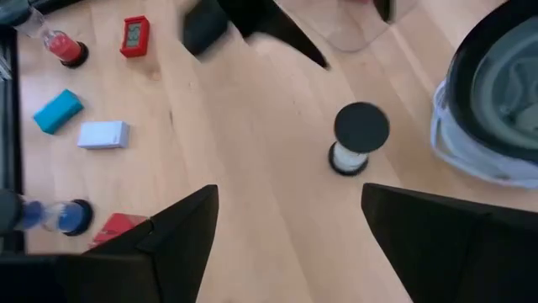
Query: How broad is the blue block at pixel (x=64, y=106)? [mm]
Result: roughly 37 mm
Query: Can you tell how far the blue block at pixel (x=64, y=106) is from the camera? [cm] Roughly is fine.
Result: roughly 39 cm
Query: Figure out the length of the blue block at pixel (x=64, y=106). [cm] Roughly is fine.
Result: roughly 6 cm
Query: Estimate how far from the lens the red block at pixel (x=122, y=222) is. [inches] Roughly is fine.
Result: roughly 11 in
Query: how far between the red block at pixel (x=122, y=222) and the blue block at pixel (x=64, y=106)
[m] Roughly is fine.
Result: roughly 0.23 m
